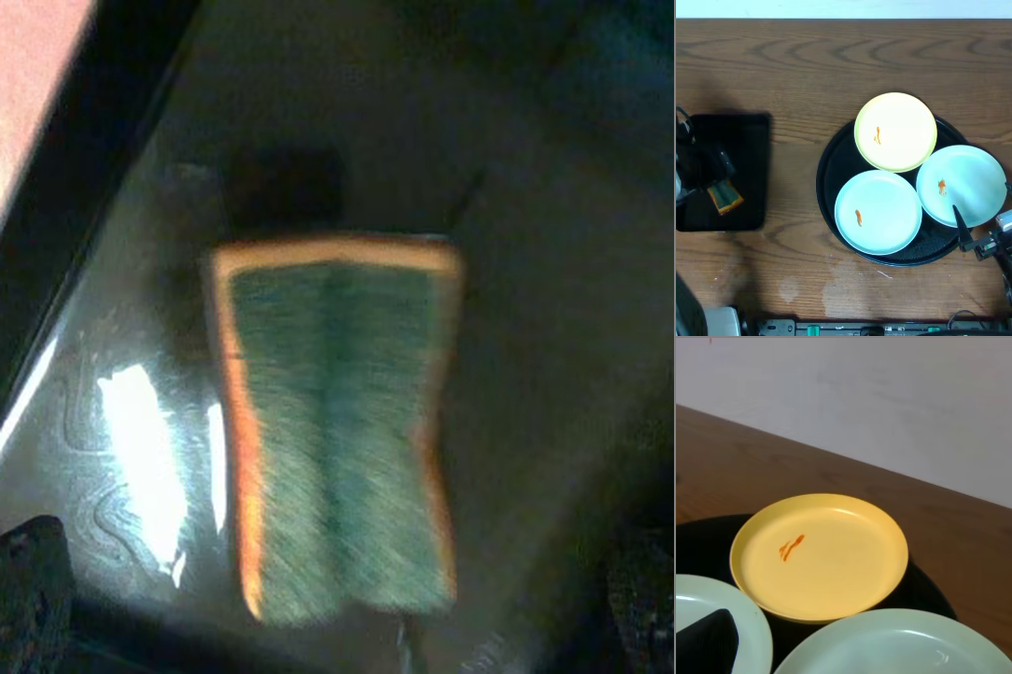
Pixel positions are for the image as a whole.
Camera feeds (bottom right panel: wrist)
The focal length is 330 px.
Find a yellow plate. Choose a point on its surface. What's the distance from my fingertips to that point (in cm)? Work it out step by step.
Where the fingertips would meet: at (887, 631), depth ≈ 9.5 cm
Yellow plate: at (821, 558), depth ≈ 35.5 cm
Ahead = object depth − fingertip depth = 35.5 − 9.5 = 26.0 cm
Right of the fingertips ≈ -7.2 cm
Down from the fingertips ≈ 1.6 cm
Straight-line distance = √(ahead² + right² + down²) = √(26.0² + (-7.2)² + 1.6²) = 27.0 cm
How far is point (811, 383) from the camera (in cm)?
62.8
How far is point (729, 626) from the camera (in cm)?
9.3
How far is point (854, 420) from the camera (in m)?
0.626
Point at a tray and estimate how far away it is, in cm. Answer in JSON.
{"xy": [933, 587], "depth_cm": 36.7}
